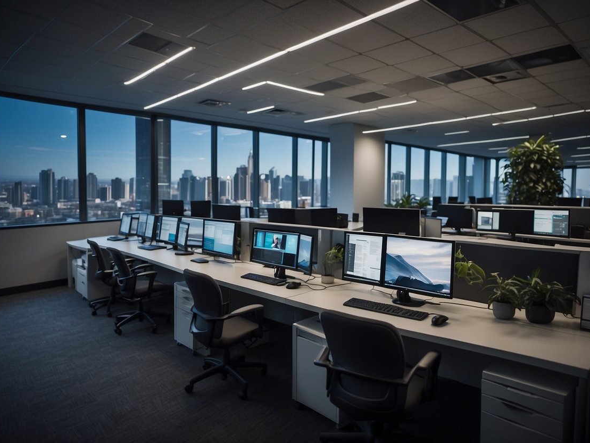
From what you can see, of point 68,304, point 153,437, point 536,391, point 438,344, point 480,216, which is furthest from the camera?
point 480,216

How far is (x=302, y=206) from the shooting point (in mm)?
9475

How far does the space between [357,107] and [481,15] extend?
3.57m

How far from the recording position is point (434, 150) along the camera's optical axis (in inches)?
520

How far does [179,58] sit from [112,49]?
2.16 feet

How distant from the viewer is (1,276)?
17.5 ft

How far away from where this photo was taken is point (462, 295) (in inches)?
101

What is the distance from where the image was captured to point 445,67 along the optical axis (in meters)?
4.44

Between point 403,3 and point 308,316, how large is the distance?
2590 millimetres

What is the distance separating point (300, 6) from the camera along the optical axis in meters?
2.96

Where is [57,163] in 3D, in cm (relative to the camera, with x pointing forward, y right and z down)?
(594, -374, -91)

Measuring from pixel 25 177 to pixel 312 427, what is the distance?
5.69 metres

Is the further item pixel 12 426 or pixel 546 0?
pixel 546 0

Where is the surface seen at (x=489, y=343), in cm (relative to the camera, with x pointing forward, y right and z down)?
(178, 93, 58)

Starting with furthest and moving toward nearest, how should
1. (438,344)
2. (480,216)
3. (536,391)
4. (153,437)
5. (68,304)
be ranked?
1. (480,216)
2. (68,304)
3. (438,344)
4. (153,437)
5. (536,391)

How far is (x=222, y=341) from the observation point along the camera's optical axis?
2.60 meters

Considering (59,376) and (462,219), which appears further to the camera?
(462,219)

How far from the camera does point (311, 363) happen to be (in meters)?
2.37

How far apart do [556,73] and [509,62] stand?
92 centimetres

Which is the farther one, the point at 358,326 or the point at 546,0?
the point at 546,0

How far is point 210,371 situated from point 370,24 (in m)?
3.17

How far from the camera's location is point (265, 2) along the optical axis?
293 centimetres

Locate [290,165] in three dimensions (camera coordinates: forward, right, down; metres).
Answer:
(9.63, -0.12, -1.44)
